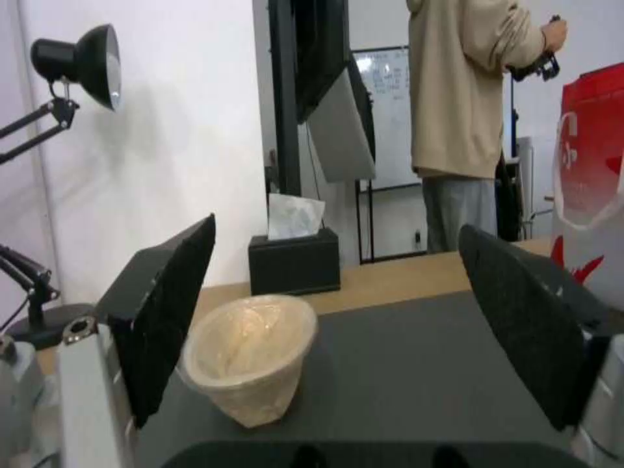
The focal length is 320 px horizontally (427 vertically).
Query: Can you measure point (333, 203) to point (123, 141) in feet? Digits only.
Result: 8.0
Query: I'd like to know the distance between point (435, 193) and point (535, 193). In feet, please. Digits only.
Result: 8.7
Query: In this image, which is closer: point (221, 297) or point (333, 203)?
Result: point (221, 297)
Query: Would you say point (405, 173) or point (435, 193) is farther from the camera?
Result: point (405, 173)
Query: how far between point (339, 363) and point (405, 173)
In feet, please. Digits only.
Result: 8.9
